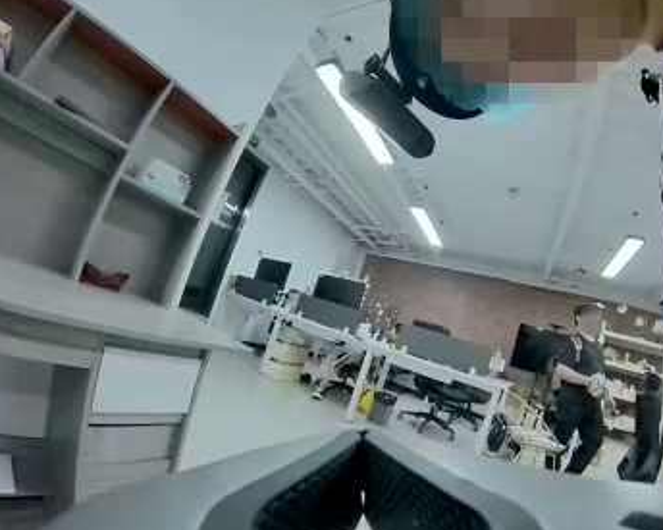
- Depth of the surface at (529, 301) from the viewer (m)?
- about 3.95 m
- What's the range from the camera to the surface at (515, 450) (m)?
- about 2.05 m
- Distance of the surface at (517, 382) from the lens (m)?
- about 3.76 m
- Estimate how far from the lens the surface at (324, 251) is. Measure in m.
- about 5.13 m
